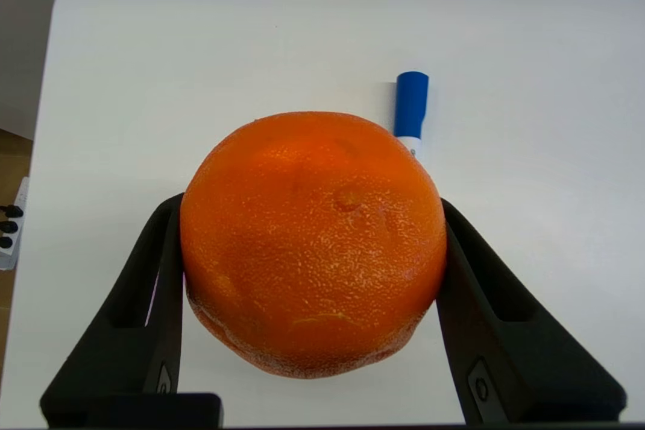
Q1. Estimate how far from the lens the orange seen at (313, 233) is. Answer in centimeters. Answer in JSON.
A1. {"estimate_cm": 8.2}

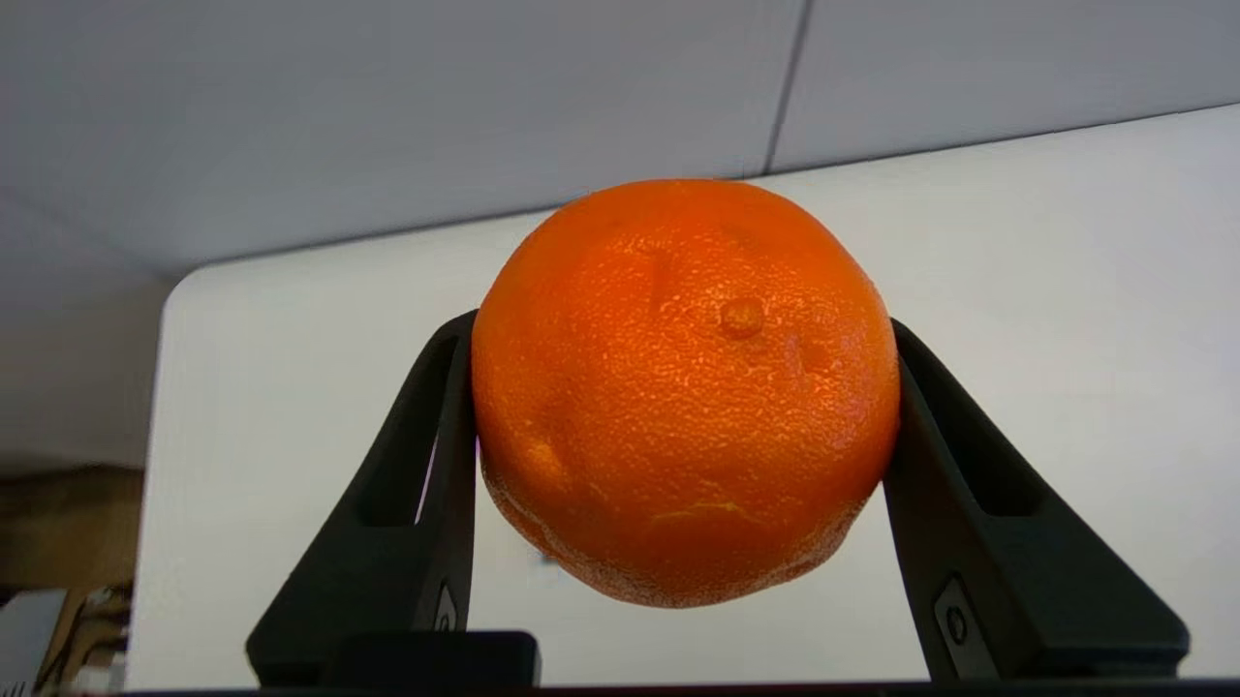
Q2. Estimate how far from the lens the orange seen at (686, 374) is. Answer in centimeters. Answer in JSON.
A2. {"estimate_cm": 8.1}

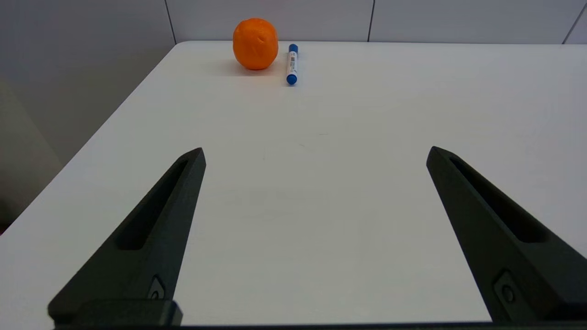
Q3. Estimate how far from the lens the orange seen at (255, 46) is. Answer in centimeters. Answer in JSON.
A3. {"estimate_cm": 45.5}

